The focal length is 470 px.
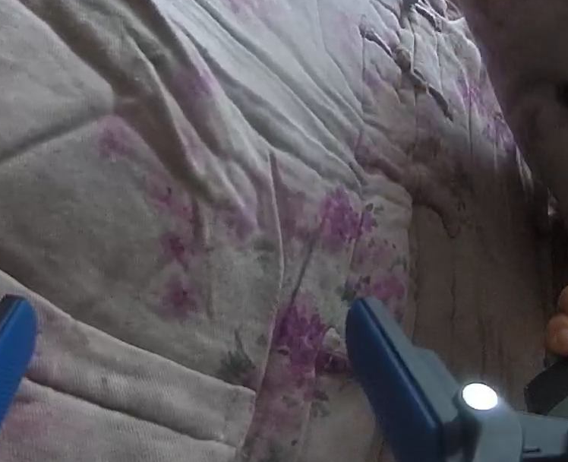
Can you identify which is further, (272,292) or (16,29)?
(272,292)

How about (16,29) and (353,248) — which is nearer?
(16,29)

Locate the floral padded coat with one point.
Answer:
[71, 131]

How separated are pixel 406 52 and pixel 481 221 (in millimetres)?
135

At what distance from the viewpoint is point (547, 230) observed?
0.407 metres

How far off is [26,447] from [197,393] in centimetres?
5.9

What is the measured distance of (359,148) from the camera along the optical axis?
0.796ft

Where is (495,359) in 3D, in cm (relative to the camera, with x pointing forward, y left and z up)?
(27.0, -13.8, -8.3)

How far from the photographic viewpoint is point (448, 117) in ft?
1.097

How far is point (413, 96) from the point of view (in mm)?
309

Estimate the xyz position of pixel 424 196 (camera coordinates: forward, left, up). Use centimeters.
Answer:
(27.2, -8.6, 1.9)

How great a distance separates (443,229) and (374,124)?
7.6 centimetres

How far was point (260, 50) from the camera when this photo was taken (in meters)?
0.208

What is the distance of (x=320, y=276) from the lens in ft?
0.643

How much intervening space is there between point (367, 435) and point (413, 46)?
0.930 ft

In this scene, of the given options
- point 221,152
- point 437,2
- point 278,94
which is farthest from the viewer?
point 437,2

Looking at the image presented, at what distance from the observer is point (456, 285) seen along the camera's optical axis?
0.861 ft

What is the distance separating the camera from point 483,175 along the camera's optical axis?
343 mm
